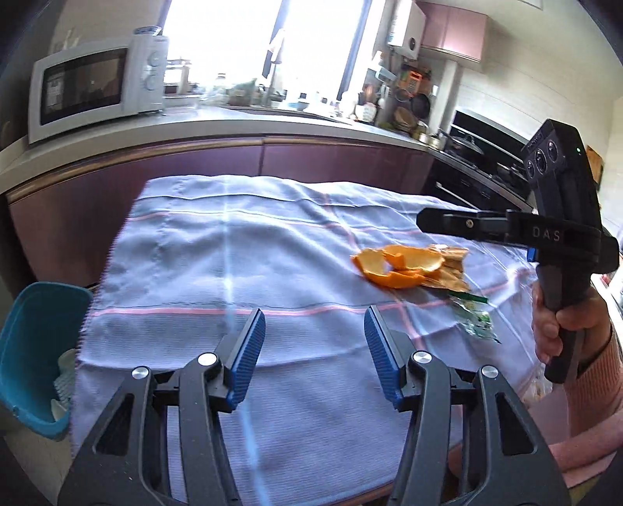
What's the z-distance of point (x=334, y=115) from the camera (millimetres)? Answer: About 1416 mm.
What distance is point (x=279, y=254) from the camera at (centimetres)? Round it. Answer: About 26 cm.
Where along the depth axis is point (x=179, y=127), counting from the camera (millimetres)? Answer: About 426 mm.
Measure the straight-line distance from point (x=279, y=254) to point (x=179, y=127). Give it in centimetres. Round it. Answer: About 42 cm.
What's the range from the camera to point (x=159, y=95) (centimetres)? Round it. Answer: About 48 cm.
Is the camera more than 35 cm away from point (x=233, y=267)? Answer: No.
